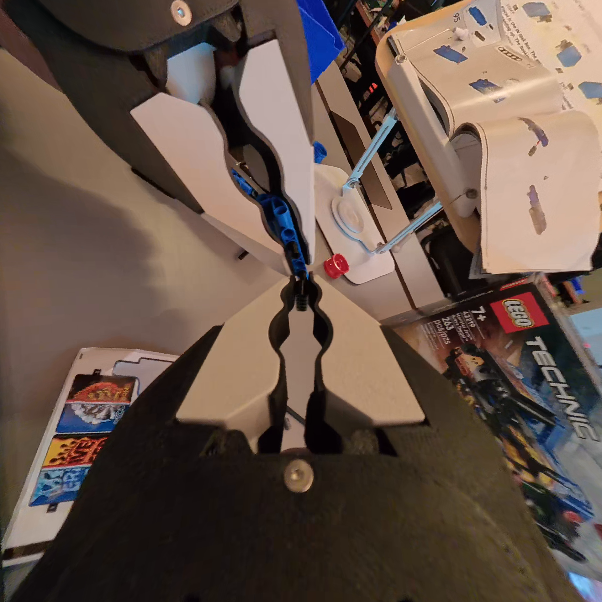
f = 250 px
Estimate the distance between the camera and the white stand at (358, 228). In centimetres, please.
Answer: 43.7 centimeters
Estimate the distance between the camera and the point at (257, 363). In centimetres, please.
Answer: 7.9 centimeters
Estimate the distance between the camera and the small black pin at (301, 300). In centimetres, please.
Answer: 14.2 centimeters
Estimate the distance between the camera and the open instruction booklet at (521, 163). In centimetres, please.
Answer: 23.2 centimeters
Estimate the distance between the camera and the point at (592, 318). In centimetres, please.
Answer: 486.1 centimeters
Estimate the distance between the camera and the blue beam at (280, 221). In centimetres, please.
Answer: 12.7 centimeters
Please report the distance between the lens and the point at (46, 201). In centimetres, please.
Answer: 18.5 centimeters
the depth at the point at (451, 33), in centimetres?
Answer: 31.4 centimeters
